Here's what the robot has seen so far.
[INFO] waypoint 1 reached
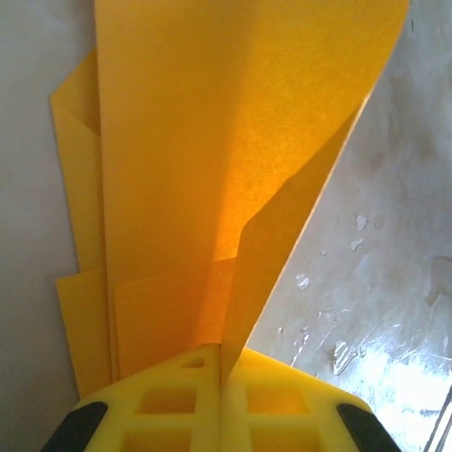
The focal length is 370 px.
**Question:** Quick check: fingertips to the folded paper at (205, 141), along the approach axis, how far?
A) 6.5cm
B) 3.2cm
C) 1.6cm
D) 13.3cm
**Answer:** B

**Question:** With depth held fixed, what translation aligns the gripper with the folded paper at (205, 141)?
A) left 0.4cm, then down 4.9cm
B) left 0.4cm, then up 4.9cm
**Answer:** B

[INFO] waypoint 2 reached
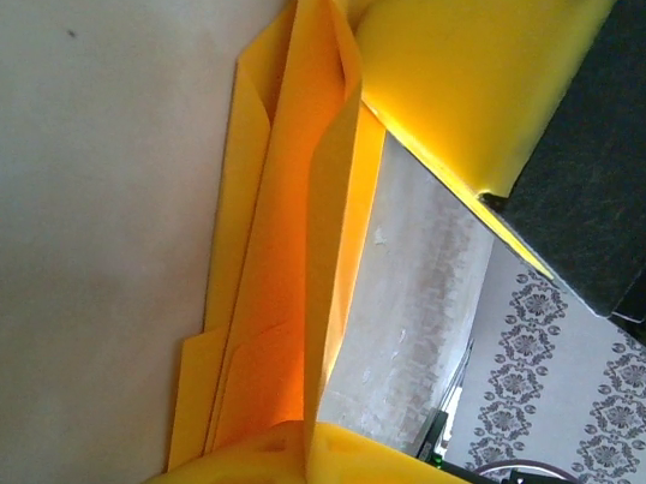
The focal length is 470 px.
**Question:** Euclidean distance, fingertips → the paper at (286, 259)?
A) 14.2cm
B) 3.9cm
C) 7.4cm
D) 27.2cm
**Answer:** B

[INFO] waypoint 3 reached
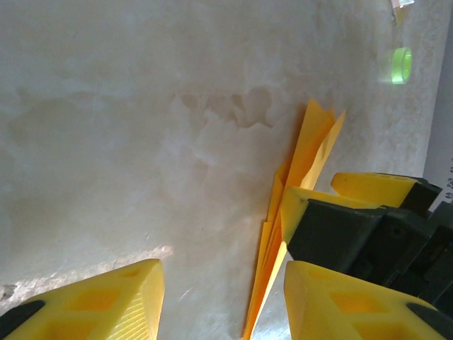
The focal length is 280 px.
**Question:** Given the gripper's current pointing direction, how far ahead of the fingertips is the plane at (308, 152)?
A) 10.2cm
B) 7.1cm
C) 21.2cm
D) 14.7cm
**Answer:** D

